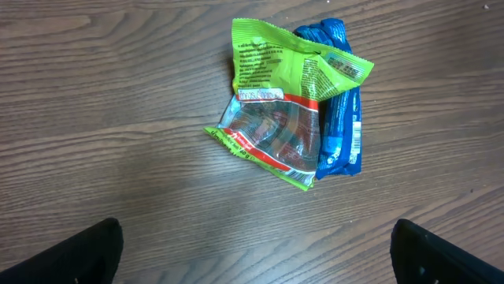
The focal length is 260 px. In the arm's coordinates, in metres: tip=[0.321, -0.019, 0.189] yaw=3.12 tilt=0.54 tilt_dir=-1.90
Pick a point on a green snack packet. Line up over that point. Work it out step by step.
Green snack packet: at (294, 71)
Spot straight below the gripper: (221, 181)
Offset right in the image ≈ 0.065 m
Offset up in the image ≈ 0.110 m
Image right, in the arm's axes = (cos(yaw), sin(yaw)) = (cos(3.12), sin(3.12)) = (-1.000, 0.022)
Image up, in the arm's axes = (-sin(yaw), cos(yaw)) = (-0.022, -1.000)
Move = offset right · image right + offset up · image up = 0.065 · (-1.000, 0.022) + 0.110 · (-0.022, -1.000) = (-0.067, -0.109) m
Goal = tip + move = (0.321, -0.019) + (-0.067, -0.109) = (0.254, -0.128) m
Length of the move = √((-0.067)² + (-0.109)²) = 0.128 m
Lined up already (within 0.02 m)? 0.128 ≥ 0.02, so no
